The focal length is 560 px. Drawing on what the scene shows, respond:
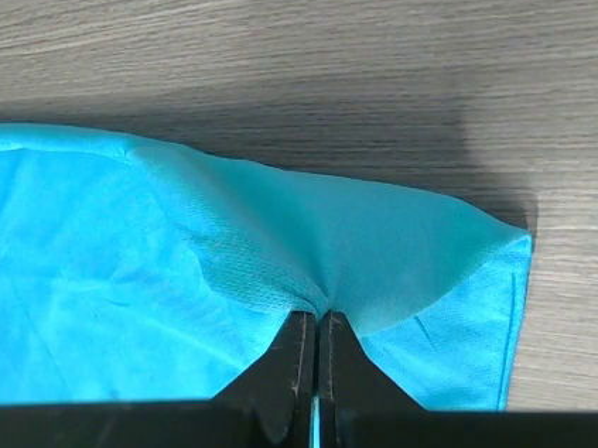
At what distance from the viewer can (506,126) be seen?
205 millimetres

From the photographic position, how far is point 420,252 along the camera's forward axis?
200mm

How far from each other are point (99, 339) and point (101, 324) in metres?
0.015

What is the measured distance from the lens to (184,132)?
10.77 inches

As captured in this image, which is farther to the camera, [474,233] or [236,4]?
[236,4]

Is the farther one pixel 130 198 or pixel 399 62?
pixel 130 198

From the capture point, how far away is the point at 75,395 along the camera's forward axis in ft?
1.338

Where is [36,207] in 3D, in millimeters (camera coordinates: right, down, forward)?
(-156, -10, 338)

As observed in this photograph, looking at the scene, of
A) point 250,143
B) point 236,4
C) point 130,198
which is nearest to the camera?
point 236,4

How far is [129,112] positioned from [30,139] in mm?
68

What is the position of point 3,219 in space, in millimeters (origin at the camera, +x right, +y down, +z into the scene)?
(-186, -2, 358)

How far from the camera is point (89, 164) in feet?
1.001

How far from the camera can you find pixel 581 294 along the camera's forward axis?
21.6cm

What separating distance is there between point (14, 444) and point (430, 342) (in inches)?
9.10

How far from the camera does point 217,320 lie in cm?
31.3

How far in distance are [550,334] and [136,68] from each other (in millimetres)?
225

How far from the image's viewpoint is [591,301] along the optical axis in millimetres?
215

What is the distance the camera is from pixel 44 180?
325 mm

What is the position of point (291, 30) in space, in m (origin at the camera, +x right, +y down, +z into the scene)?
(-0.003, -0.078, 0.229)

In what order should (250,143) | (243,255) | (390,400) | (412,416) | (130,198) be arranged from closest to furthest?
(412,416), (390,400), (243,255), (250,143), (130,198)

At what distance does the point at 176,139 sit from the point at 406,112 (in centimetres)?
11.8

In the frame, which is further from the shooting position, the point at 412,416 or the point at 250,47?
the point at 250,47

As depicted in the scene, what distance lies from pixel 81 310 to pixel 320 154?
21.0 cm
